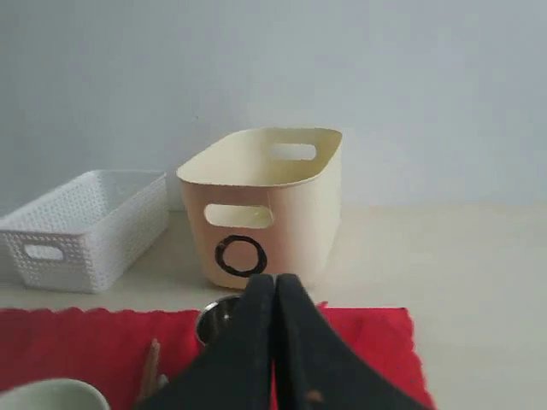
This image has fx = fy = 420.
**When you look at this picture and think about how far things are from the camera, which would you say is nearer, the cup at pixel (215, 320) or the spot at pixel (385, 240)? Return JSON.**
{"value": "cup at pixel (215, 320)"}

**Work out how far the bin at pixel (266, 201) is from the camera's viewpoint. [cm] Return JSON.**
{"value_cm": 44.4}

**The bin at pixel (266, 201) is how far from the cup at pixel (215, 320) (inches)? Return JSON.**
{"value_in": 5.4}

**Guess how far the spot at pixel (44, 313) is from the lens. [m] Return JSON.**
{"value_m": 0.471}

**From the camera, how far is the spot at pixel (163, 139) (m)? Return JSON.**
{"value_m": 0.703}

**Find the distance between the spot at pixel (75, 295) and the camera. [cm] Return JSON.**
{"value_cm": 52.8}

